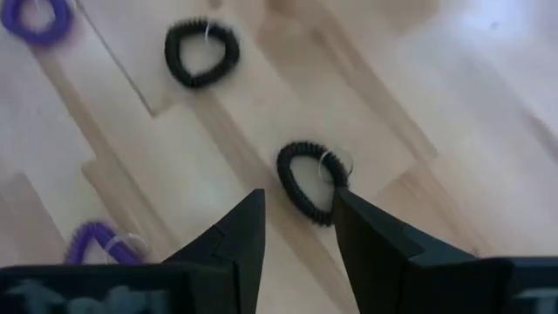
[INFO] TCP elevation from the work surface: 0.076 m.
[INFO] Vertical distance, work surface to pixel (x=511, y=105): 0.000 m.
